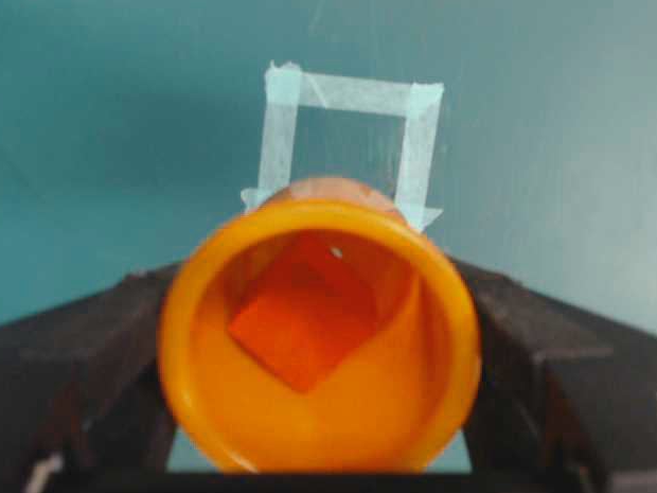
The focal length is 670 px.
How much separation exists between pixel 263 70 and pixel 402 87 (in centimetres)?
4.7

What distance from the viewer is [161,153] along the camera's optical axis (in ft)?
0.762

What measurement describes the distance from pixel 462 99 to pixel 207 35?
0.088 meters

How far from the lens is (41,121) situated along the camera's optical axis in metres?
0.229

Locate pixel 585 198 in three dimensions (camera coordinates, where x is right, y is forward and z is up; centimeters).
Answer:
(9.0, 23.8, 1.7)

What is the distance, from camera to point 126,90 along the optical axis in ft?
0.741

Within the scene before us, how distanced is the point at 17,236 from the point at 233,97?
9.4 centimetres

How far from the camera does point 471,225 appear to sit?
0.240 meters

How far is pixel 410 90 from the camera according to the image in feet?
0.744

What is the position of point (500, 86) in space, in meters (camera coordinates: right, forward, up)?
(0.058, 0.227, 0.054)

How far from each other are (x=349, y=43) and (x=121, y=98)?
79mm

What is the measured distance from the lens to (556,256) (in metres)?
0.244

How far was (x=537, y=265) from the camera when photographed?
0.804 ft

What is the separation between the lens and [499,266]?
0.245m
